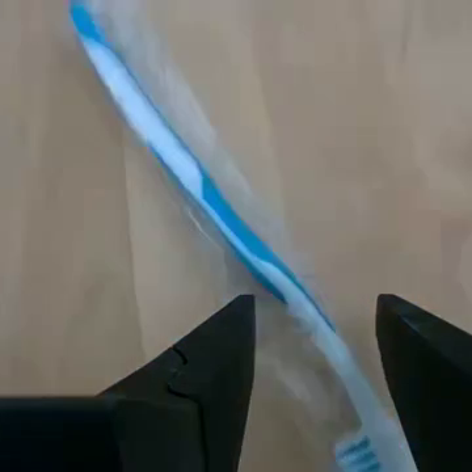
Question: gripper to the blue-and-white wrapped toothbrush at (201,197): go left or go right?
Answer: left

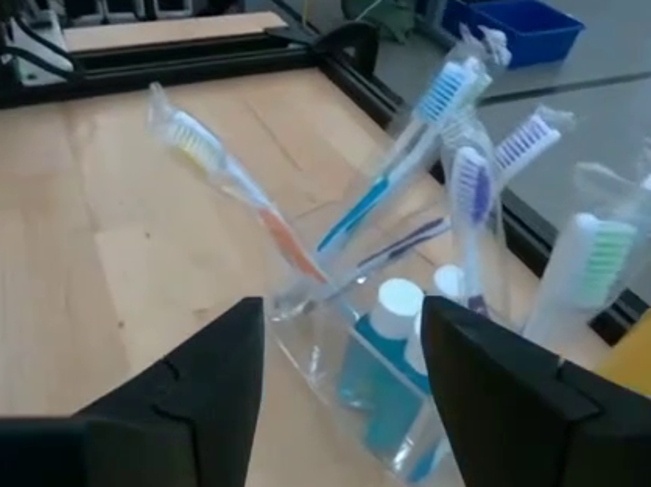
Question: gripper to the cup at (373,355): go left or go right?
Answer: right

